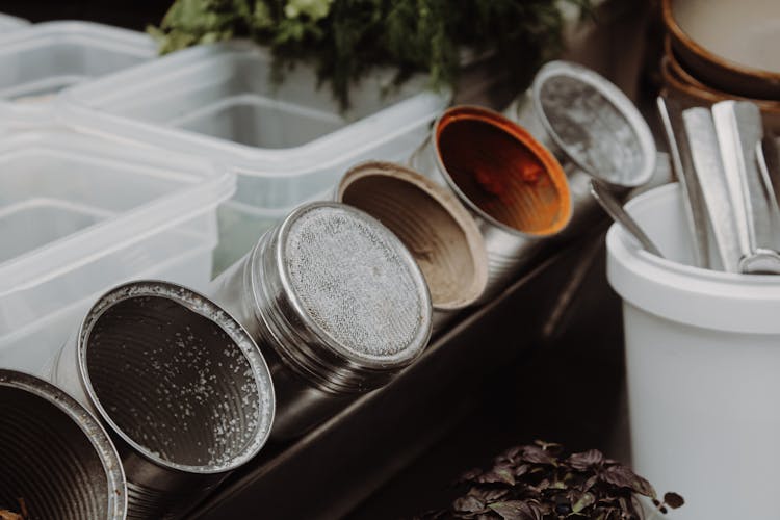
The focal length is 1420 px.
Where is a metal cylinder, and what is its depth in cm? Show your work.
Location: (328, 310)
Opposite edges: (315, 424), (336, 204)
Size in the image = sqrt((336 - 315)**2 + (424 - 204)**2) = 221 px
True size ~ 9.4 cm
Depth = focal length * true size / size in the image = 1420 * 9.4 / 221 = 60.4 cm
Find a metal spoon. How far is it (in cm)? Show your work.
Location: (622, 215)
Opposite edges: (591, 179), (660, 257)
Size in the image = sqrt((660 - 591)**2 + (257 - 179)**2) = 104 px
True size ~ 5.0 cm
Depth = focal length * true size / size in the image = 1420 * 5.0 / 104 = 68.3 cm
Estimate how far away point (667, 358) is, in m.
0.672
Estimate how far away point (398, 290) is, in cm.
62.3
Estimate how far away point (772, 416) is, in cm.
66.2
